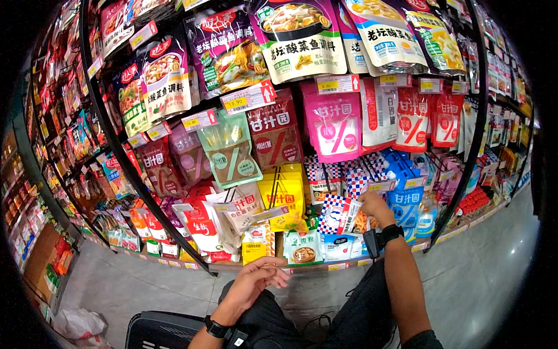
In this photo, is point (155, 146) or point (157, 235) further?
point (157, 235)

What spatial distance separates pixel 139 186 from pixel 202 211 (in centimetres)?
26.6

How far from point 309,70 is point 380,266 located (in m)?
0.453

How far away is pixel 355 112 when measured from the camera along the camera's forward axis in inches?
16.88

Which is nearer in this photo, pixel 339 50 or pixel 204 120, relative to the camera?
pixel 339 50

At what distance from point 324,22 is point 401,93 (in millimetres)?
321

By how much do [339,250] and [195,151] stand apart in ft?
2.190

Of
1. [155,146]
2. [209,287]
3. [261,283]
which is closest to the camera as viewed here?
[261,283]

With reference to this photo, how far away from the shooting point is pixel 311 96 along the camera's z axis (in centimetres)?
42.5

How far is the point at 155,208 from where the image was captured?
0.558 m

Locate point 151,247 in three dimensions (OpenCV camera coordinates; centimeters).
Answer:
(-74.9, 44.7, 85.8)

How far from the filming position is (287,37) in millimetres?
273

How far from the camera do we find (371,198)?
41.9 cm

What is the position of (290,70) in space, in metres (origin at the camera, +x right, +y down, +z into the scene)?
(0.036, -0.201, 0.300)

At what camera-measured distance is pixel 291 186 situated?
24.77 inches

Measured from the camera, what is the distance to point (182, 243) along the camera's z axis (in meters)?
0.671

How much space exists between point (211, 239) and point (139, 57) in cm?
72.9

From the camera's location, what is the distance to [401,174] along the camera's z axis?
0.531 m

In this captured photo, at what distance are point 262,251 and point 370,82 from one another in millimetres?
759

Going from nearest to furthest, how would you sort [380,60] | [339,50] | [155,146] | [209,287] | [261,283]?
[380,60], [339,50], [261,283], [155,146], [209,287]

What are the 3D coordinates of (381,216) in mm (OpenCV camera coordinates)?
(262, 99, 364)

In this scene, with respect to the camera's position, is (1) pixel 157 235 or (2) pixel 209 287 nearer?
(1) pixel 157 235

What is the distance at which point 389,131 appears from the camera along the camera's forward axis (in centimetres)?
42.6
